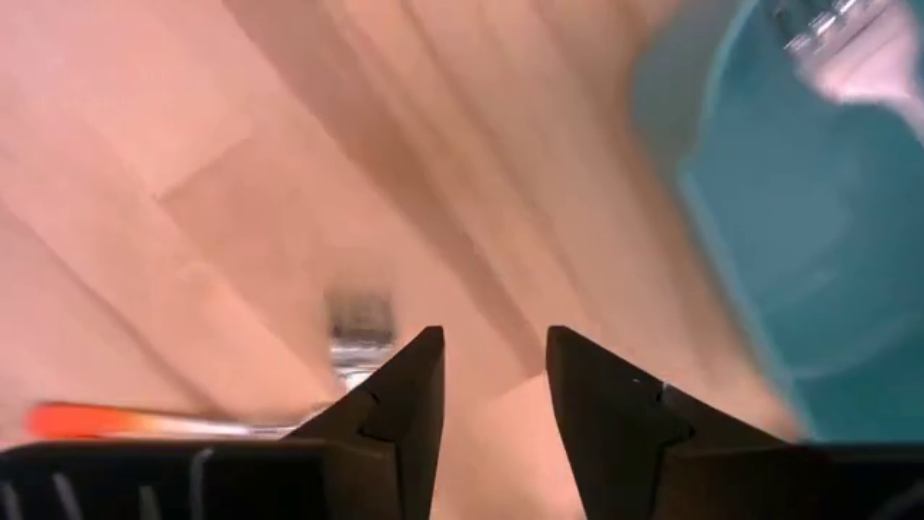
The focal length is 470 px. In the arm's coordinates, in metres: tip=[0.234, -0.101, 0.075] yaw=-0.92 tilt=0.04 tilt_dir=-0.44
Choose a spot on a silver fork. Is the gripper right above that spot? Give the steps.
Silver fork: pixel (852, 36)
Going straight down, the gripper lands at: (479, 239)
Offset right in the picture ≈ 0.133 m
Offset up in the picture ≈ 0.074 m
Picture right, in the arm's axes = (cos(yaw), sin(yaw)) = (cos(-0.92), sin(-0.92)) = (0.606, -0.796)
Picture up, in the arm's axes = (-sin(yaw), cos(yaw)) = (0.796, 0.606)
Move = offset right × picture right + offset up × picture up = 0.133 × (0.606, -0.796) + 0.074 × (0.796, 0.606) = (0.140, -0.061) m
Goal = tip + move = (0.234, -0.101) + (0.140, -0.061) = (0.374, -0.162) m
Distance to move = √(0.140² + (-0.061)²) = 0.153 m
Lined up (within 0.02 m)? 0.153 ≥ 0.02, so no
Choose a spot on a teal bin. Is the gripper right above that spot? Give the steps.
Teal bin: pixel (794, 168)
Going straight down, the gripper lands at: (479, 239)
Offset right in the picture ≈ 0.125 m
Offset up in the picture ≈ 0.028 m
Picture right, in the arm's axes = (cos(yaw), sin(yaw)) = (cos(-0.92), sin(-0.92)) = (0.606, -0.796)
Picture up, in the arm's axes = (-sin(yaw), cos(yaw)) = (0.796, 0.606)
Move = offset right × picture right + offset up × picture up = 0.125 × (0.606, -0.796) + 0.028 × (0.796, 0.606) = (0.098, -0.083) m
Goal = tip + move = (0.234, -0.101) + (0.098, -0.083) = (0.332, -0.184) m
Distance to move = √(0.098² + (-0.083)²) = 0.128 m
Lined up (within 0.02 m)? 0.128 ≥ 0.02, so no
